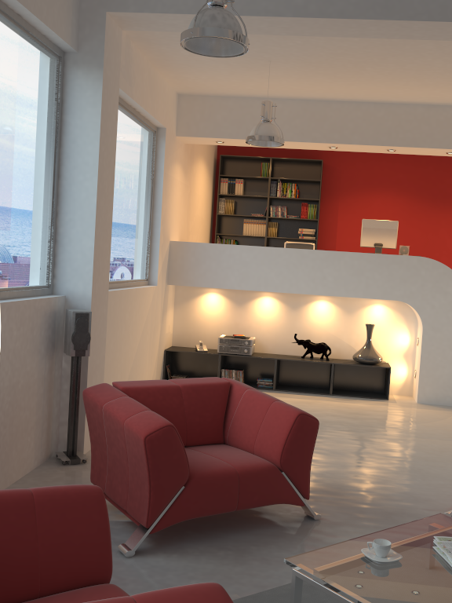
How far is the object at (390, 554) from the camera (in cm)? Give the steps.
Edge pixels: (363, 554), (400, 554)
True span: about 16.2 cm
Apparent span = 400 - 363 = 37 px
Focal length: about 700 px
Depth = focal length * true span / apparent span = 700 * 16.2 / 37 = 306.5 cm
